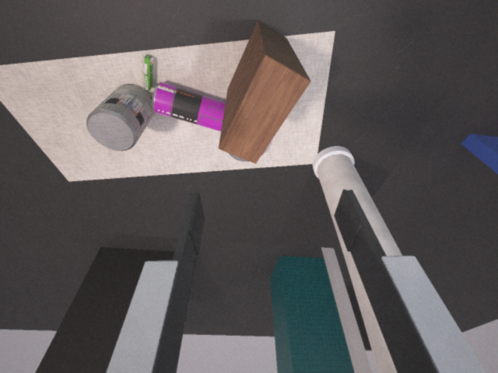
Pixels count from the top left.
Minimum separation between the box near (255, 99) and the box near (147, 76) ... 5 inches
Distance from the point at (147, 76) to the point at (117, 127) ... 4 inches
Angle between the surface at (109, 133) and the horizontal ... 0°
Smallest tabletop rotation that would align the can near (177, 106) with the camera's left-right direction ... 19°
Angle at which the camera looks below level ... 46°
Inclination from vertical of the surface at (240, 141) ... 90°
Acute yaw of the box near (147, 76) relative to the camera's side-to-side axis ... 73°
